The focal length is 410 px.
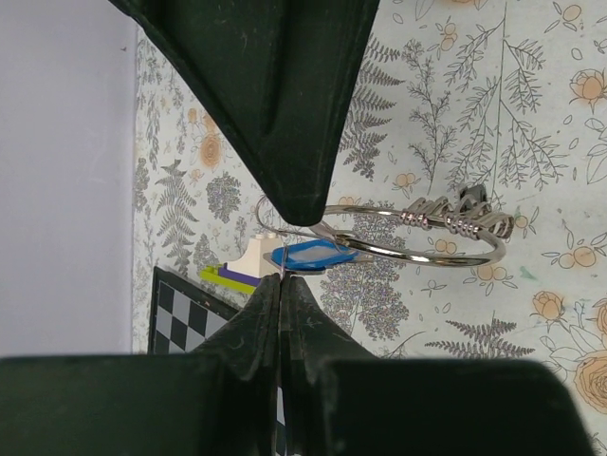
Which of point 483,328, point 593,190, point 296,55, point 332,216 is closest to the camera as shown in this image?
point 296,55

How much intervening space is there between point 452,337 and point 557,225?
11.0cm

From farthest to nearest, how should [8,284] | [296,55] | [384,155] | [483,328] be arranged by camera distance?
[8,284], [384,155], [483,328], [296,55]

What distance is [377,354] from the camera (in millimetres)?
356

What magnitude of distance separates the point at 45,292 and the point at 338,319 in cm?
44.0

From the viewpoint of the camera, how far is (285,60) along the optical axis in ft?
0.384

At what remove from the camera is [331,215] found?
38.0 cm

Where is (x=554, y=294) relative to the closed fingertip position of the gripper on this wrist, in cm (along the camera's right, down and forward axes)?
(17.1, 2.3, 12.1)

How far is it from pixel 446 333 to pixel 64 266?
53.1 centimetres

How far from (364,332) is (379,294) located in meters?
0.039

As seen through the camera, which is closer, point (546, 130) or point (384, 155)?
point (546, 130)

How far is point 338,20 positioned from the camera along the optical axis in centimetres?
11.1

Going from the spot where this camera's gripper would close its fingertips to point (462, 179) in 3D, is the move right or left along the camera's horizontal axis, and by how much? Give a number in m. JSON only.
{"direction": "right", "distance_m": 0.123}

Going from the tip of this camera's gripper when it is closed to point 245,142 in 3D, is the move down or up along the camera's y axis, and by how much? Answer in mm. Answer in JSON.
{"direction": "up", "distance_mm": 47}

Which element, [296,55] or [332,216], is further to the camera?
[332,216]

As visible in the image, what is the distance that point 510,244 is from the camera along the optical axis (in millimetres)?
285

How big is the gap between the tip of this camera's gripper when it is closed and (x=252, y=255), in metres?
0.259

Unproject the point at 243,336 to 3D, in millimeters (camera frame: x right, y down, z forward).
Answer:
(-13, 23, 84)

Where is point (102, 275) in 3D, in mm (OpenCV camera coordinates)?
(-315, 74, 628)

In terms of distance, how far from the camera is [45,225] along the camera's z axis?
1.822 ft

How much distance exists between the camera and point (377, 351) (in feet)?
1.169

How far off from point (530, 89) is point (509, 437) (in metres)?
0.298

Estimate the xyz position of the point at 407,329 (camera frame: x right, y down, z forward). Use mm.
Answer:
(86, 83, 338)

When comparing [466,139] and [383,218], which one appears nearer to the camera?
[466,139]

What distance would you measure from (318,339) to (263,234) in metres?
0.329

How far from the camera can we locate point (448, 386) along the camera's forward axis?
0.031 m

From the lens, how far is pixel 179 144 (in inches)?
20.68
